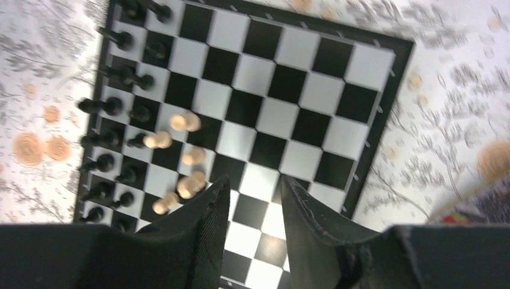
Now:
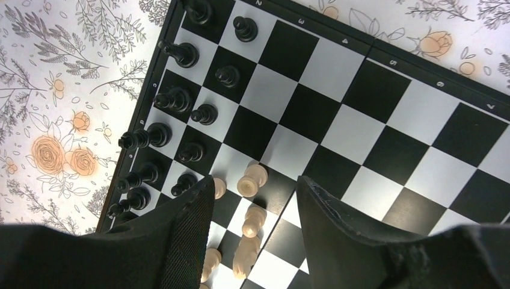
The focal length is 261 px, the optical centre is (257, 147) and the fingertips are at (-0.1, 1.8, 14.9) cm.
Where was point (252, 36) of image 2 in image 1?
[169, 18]
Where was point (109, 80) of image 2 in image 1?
[71, 76]
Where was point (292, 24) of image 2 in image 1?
[195, 4]
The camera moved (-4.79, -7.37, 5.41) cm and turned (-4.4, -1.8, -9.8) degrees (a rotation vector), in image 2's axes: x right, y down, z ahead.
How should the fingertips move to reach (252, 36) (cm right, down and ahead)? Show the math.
Match in image 1: (169, 18)
Lens distortion: small
Without the rotation = (169, 18) rotated by (4.4, 1.8, 9.8) degrees = (200, -20)
Parallax in y = -20 - 36 = -56 px
Pixels from centre = -20 - 147 = -167 px
Depth = (focal length * move down - pixels from centre * move ahead) / parallax = (261 * (-7.37) - (-167) * 5.41) / (-56) = (-1923.57 - (-903.47)) / (-56) = -1020.1 / (-56) = 18.2 cm
Right of the camera = (x - centre x) * depth / focal length = (252 - 257) * 18.2 / 261 = -0.3 cm
Down from the camera = (y - centre y) * depth / focal length = (36 - 147) * 18.2 / 261 = -7.7 cm
Offset = (right, down, depth) - fingertips = (-0.3, -7.7, 18.2) - (-0.1, 1.8, 14.9) = (-0.2, -9.5, 3.3) cm
Would closing now pinch that exact spot? no
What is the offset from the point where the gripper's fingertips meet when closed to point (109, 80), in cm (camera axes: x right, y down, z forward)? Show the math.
Match in image 1: (71, 76)
Lens distortion: small
Without the rotation = (71, 76) rotated by (4.4, 1.8, 9.8) degrees = (94, 25)
Parallax in y = 25 - 80 = -55 px
Pixels from centre = 25 - 147 = -122 px
Depth = (focal length * move down - pixels from centre * move ahead) / parallax = (261 * (-7.37) - (-122) * 5.41) / (-55) = (-1923.57 - (-660.02)) / (-55) = -1263.55 / (-55) = 23.0 cm
Right of the camera ≈ -13.3 cm
Down from the camera ≈ -5.9 cm
Offset = (right, down, depth) - fingertips = (-13.3, -5.9, 23.0) - (-0.1, 1.8, 14.9) = (-13.2, -7.7, 8.1) cm
Would closing now pinch that exact spot? no
